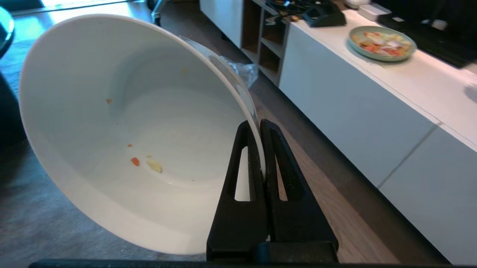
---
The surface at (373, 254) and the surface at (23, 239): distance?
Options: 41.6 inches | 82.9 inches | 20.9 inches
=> 41.6 inches
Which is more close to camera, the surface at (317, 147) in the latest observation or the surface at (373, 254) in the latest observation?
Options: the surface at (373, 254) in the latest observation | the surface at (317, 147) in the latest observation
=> the surface at (373, 254) in the latest observation
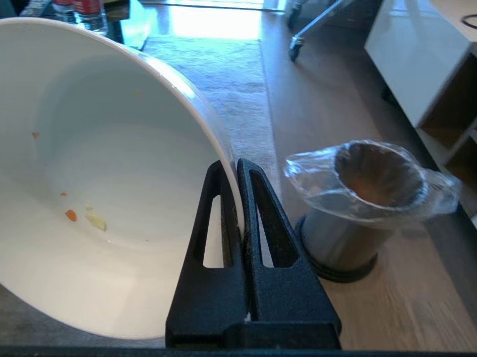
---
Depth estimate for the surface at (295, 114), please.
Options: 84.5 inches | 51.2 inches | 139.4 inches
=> 51.2 inches
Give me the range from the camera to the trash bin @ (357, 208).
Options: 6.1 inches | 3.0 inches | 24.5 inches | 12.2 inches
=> 24.5 inches
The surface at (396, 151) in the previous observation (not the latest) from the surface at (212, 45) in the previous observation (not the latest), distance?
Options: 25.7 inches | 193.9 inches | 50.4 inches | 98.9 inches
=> 50.4 inches
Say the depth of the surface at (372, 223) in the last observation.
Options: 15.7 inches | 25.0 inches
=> 25.0 inches
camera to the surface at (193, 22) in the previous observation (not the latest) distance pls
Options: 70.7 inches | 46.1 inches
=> 70.7 inches
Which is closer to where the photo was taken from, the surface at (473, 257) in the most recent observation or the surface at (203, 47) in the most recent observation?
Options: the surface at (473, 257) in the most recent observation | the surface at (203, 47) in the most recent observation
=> the surface at (473, 257) in the most recent observation
